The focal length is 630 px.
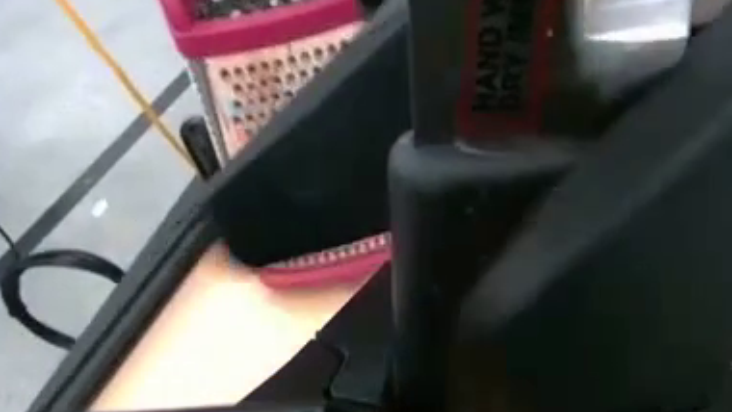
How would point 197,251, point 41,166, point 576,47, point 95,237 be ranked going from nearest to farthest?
point 576,47
point 197,251
point 95,237
point 41,166

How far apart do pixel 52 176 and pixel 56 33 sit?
840 mm

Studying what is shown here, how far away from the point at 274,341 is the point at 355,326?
1.133 feet

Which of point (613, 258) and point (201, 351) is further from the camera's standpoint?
point (201, 351)

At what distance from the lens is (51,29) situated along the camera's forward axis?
8.235ft

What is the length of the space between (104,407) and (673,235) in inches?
16.53

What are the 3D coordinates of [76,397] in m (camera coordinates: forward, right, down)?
(0.410, -0.180, 0.119)

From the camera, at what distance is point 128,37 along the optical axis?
93.62 inches

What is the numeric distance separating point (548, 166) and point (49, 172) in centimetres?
214.4

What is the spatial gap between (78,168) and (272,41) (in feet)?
6.04

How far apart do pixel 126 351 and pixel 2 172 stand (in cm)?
185.1

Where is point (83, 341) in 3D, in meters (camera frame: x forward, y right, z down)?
(0.425, -0.182, 0.088)

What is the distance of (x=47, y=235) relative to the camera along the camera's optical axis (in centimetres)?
179.6

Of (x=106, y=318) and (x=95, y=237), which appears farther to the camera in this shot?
(x=95, y=237)

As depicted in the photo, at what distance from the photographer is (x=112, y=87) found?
218.1 cm

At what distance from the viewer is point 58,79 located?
227.9cm

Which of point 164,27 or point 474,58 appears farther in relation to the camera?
point 164,27

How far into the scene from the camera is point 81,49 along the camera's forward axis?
2.38 m

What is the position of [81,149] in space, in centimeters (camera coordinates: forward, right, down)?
(200.7, -87.8, -17.9)

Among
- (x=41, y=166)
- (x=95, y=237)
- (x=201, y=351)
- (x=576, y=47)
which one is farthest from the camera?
(x=41, y=166)

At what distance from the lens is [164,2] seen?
302 millimetres

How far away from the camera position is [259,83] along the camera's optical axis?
0.32m

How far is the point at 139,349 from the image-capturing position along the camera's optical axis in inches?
16.93
